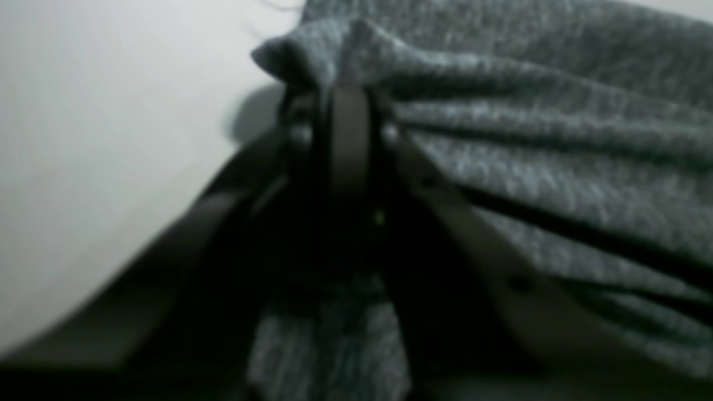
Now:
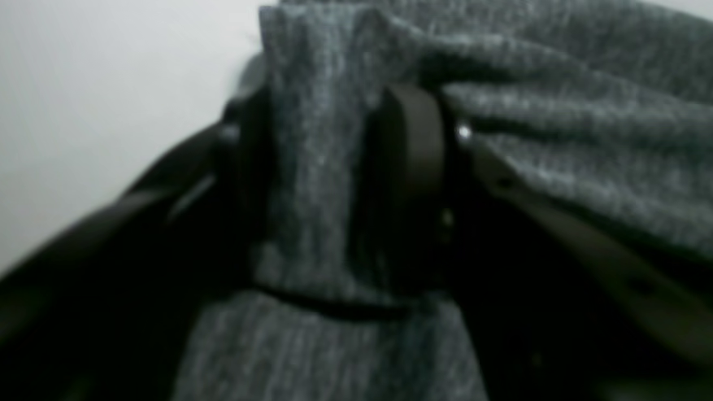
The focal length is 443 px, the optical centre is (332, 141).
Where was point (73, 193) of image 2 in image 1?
[127, 174]
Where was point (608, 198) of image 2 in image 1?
[599, 197]
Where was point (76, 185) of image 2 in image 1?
[129, 168]
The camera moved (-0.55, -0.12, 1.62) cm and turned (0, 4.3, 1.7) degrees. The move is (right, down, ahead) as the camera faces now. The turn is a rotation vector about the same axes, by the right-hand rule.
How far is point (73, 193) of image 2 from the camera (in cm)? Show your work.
Same point in image 1: (127, 174)
Lens distortion: small
Without the rotation = (127, 174) rotated by (0, -4.3, -1.7) degrees = (86, 182)
Parallax in x = 86 - 73 = 13 px
Pixels from centre = 86 - 332 = -246 px
Depth = (focal length · move right - pixels from centre · move ahead) / parallax = (443 · (-0.55) - (-246) · 1.62) / 13 = (-243.65 - (-398.52)) / 13 = 154.87 / 13 = 11.9 cm
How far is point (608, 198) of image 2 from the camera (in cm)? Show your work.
Same point in image 1: (599, 197)
Lens distortion: small
Without the rotation = (599, 197) rotated by (0, -4.3, -1.7) degrees = (557, 188)
Parallax in x = 557 - 608 = -51 px
Pixels from centre = 557 - 332 = 225 px
Depth = (focal length · move right - pixels from centre · move ahead) / parallax = (443 · (-0.55) - 225 · 1.62) / (-51) = (-243.65 - 364.5) / (-51) = -608.15 / (-51) = 11.9 cm
